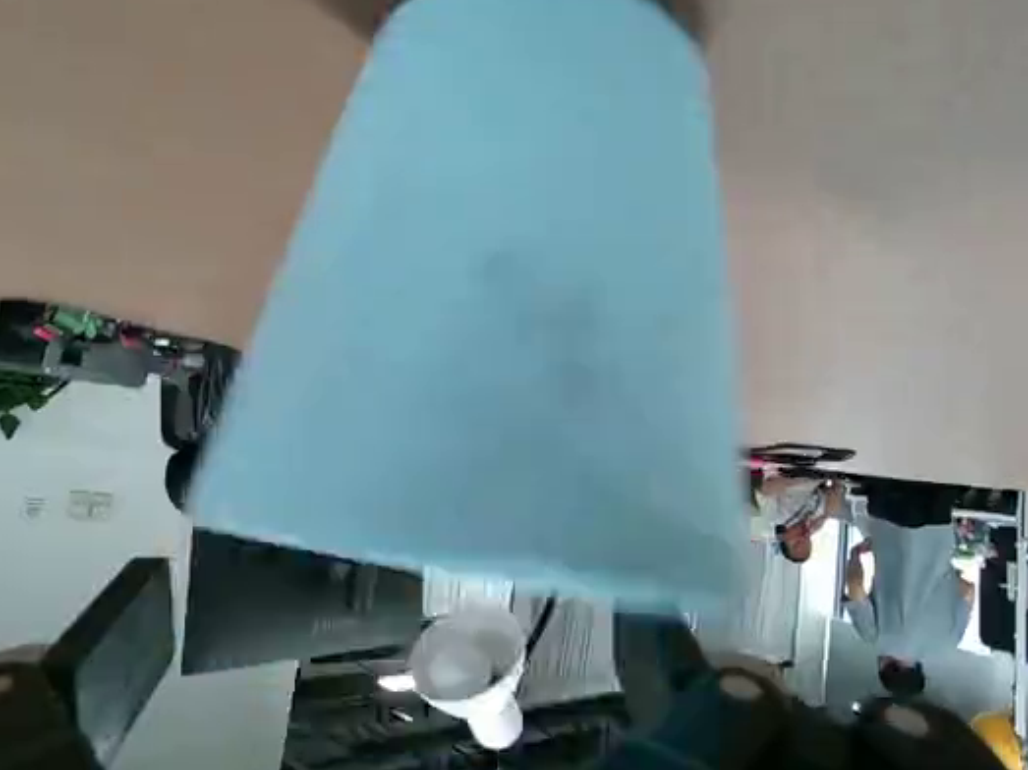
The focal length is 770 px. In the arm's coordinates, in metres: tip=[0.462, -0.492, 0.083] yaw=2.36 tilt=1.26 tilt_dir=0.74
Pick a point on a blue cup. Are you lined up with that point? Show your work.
Blue cup: pixel (496, 317)
Going straight down, the gripper lands at: (467, 150)
Offset right in the picture ≈ 0.010 m
Offset up in the picture ≈ 0.082 m, ignoring height (the point only appears below the landing spot because of the viewpoint)
Picture right, in the arm's axes = (cos(yaw), sin(yaw)) = (cos(2.36), sin(2.36)) = (-0.710, 0.704)
Picture up, in the arm's axes = (-sin(yaw), cos(yaw)) = (-0.704, -0.710)
Move = offset right × picture right + offset up × picture up = 0.010 × (-0.710, 0.704) + 0.082 × (-0.704, -0.710) = (-0.065, -0.051) m
Target = tip + move = (0.462, -0.492) + (-0.065, -0.051) = (0.397, -0.543) m
Length of the move = √((-0.065)² + (-0.051)²) = 0.083 m
Lined up (within 0.02 m)? 0.083 ≥ 0.02, so no
